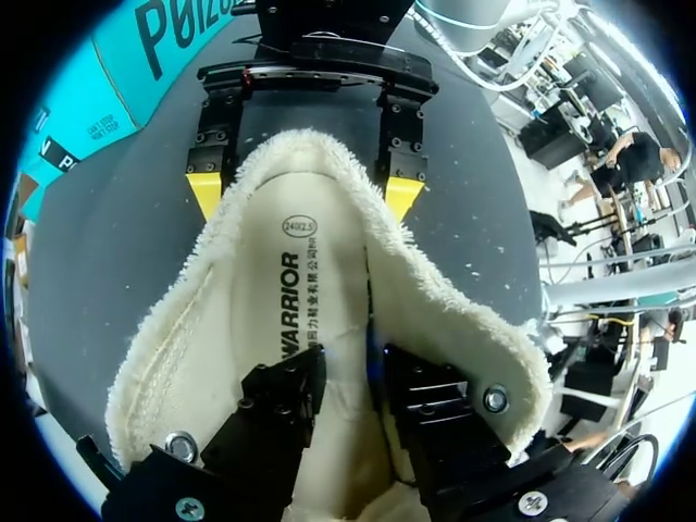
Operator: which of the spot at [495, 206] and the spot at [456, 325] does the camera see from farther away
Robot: the spot at [495, 206]
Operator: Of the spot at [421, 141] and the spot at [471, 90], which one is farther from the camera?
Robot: the spot at [471, 90]
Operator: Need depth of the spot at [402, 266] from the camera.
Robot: approx. 0.086 m
